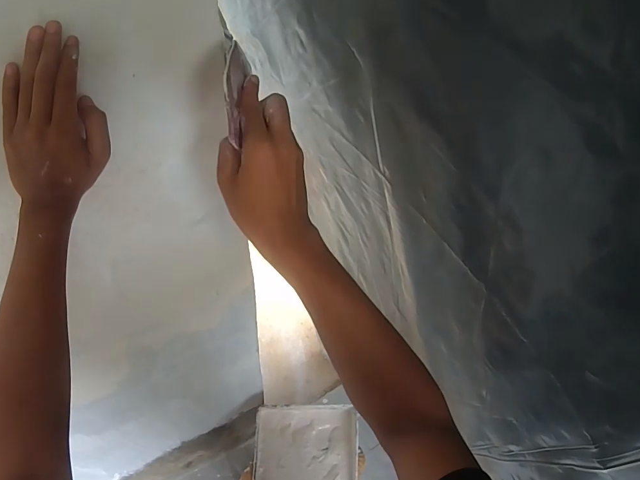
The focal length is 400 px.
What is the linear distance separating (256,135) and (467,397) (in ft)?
1.206

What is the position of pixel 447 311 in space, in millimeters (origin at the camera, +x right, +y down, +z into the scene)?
(133, 68, 389)

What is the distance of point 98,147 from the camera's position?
11.21 inches

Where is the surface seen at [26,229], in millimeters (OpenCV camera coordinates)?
(-243, -16, 267)

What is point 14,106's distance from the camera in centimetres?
23.6

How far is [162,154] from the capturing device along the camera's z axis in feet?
1.255

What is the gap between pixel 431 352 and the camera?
0.468 meters

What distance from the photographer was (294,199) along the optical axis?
332mm

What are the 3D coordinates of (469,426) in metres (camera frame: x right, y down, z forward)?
(0.204, 0.221, 0.438)

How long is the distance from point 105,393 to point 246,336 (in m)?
0.290

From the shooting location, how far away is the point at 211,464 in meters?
1.291

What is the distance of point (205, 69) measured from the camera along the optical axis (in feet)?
1.160

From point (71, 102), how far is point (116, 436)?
776 mm

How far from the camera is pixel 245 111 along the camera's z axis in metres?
0.317

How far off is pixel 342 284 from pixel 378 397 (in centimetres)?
10.8

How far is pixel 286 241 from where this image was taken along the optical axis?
0.329 meters

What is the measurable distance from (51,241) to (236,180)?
165mm
